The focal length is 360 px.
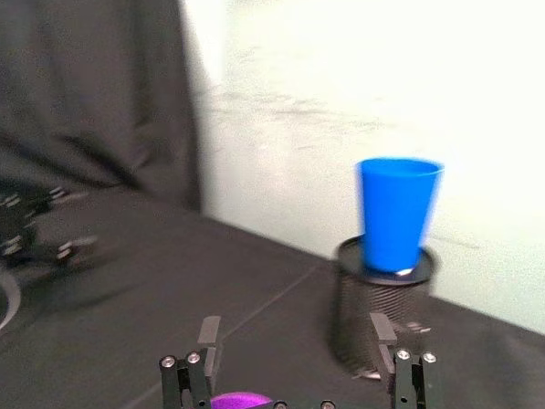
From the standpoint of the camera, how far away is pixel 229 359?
0.327m

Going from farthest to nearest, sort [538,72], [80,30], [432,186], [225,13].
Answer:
[225,13]
[80,30]
[538,72]
[432,186]

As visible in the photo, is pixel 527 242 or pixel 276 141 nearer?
pixel 527 242

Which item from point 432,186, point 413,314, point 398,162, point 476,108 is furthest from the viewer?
point 476,108

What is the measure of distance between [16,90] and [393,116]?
0.690m

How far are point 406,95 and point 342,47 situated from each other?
15.9 centimetres

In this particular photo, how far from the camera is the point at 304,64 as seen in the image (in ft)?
2.507

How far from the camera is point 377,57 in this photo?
0.653m

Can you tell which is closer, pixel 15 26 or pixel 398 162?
pixel 398 162

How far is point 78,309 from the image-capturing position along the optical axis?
1.314 ft

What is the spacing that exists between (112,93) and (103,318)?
0.519 meters

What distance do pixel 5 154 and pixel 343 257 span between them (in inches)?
26.74

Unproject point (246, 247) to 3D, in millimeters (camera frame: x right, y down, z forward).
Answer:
(-38, 65, 540)

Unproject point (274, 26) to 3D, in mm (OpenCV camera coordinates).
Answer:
(4, -391, 789)

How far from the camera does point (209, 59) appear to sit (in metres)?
0.960

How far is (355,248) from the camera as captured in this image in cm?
32.4

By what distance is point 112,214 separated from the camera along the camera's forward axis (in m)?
0.676

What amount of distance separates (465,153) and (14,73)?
2.622 feet

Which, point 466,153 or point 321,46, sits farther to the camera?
point 321,46

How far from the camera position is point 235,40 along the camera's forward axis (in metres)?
0.879

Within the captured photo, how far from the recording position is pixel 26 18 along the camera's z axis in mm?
630

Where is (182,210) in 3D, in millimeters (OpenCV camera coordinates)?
(-175, 12, 695)

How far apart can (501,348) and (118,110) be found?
0.759 meters
